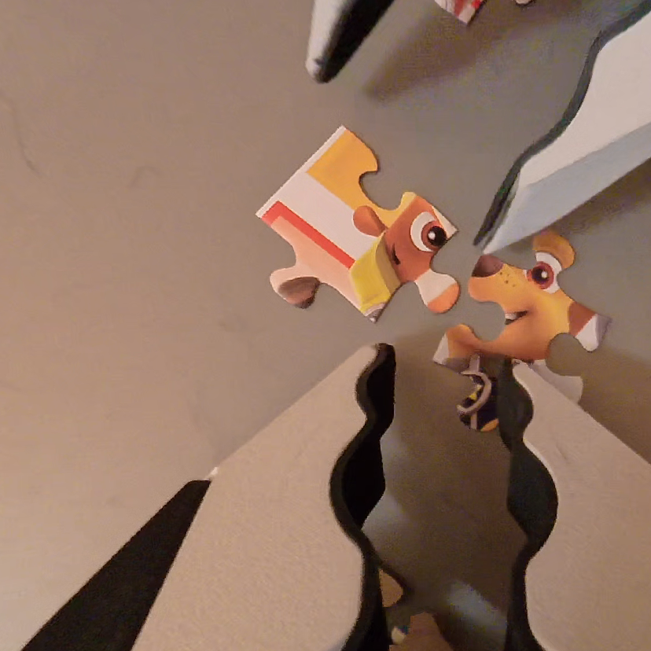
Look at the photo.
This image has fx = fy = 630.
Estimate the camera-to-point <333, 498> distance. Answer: About 3.6 inches from the camera.
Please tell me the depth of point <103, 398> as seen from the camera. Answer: About 6.2 inches.
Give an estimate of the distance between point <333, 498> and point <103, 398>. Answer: Somewhere around 3.3 inches.
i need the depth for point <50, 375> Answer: Approximately 6.3 inches.
